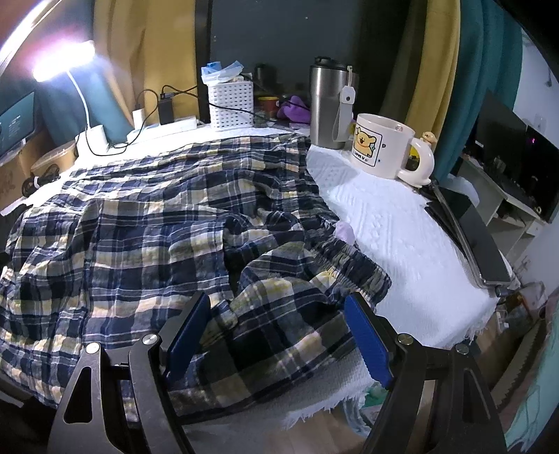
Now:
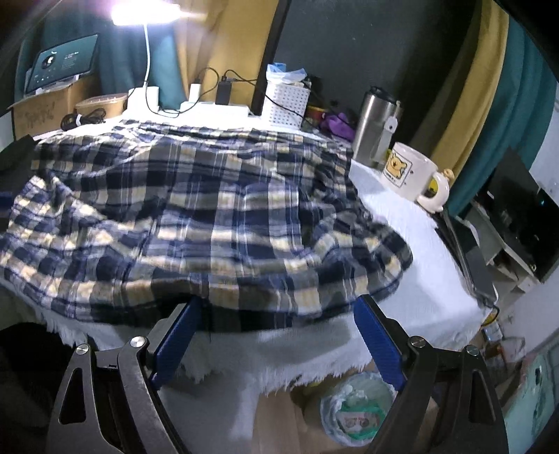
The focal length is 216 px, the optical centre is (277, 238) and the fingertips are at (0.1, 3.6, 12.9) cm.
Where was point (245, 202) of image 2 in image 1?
[170, 254]
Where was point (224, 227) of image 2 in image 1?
[151, 291]
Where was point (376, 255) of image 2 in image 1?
[333, 294]
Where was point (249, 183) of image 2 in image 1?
[174, 227]
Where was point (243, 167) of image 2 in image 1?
[166, 209]
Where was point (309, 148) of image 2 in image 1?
[247, 155]
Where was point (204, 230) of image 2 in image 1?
[132, 299]
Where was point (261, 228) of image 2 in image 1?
[189, 285]
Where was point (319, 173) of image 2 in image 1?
[260, 185]
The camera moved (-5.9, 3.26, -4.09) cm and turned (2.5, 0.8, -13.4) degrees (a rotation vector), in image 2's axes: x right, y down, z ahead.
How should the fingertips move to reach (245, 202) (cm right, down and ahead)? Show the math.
Match in image 1: (170, 254)
Lens distortion: too large to triangulate
Estimated depth ≈ 19.6 cm
Right of the camera = (x − centre x) × depth ÷ focal length = (245 − 277) × 19.6 ÷ 216 = -2.9 cm
Down from the camera = (y − centre y) × depth ÷ focal length = (202 − 238) × 19.6 ÷ 216 = -3.3 cm
Offset = (right, down, depth) − fingertips = (-2.9, -3.3, 19.6) − (0.1, 3.6, 12.9) = (-3.0, -6.9, 6.7) cm
Would closing now pinch that exact spot? no
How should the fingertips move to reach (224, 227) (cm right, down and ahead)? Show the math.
Match in image 1: (151, 291)
Lens distortion: too large to triangulate
Estimated depth ≈ 17.5 cm
Right of the camera = (x − centre x) × depth ÷ focal length = (224 − 277) × 17.5 ÷ 216 = -4.3 cm
Down from the camera = (y − centre y) × depth ÷ focal length = (227 − 238) × 17.5 ÷ 216 = -0.9 cm
Offset = (right, down, depth) − fingertips = (-4.3, -0.9, 17.5) − (0.1, 3.6, 12.9) = (-4.4, -4.5, 4.6) cm
Would closing now pinch that exact spot? no
